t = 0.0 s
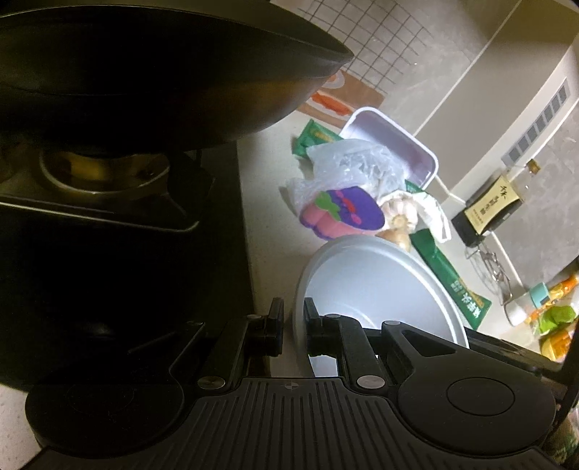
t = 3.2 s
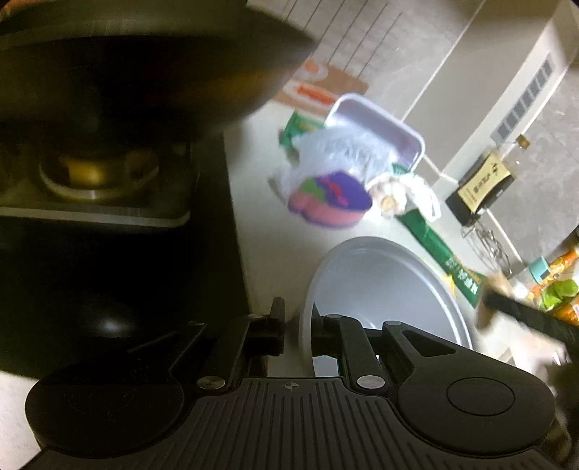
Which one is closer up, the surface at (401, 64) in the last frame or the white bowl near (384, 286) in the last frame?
Of the surface at (401, 64) in the last frame and the white bowl near (384, 286) in the last frame, nearest the camera position is the white bowl near (384, 286) in the last frame.

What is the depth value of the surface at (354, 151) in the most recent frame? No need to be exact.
The camera is separated from the surface at (354, 151) in the most recent frame by 35cm.

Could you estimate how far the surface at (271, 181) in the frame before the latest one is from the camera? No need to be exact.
The surface at (271, 181) in the frame before the latest one sits 31cm from the camera.

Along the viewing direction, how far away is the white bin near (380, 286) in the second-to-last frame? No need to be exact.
The white bin near (380, 286) in the second-to-last frame has a depth from the camera of 19cm.

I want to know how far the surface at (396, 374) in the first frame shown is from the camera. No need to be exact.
The z-distance from the camera to the surface at (396, 374) in the first frame shown is 8cm.

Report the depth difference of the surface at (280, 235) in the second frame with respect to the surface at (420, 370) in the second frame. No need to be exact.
Relative to the camera, the surface at (280, 235) in the second frame is deeper than the surface at (420, 370) in the second frame by 20cm.

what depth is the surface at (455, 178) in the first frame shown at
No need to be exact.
In camera coordinates, the surface at (455, 178) in the first frame shown has a depth of 51cm.

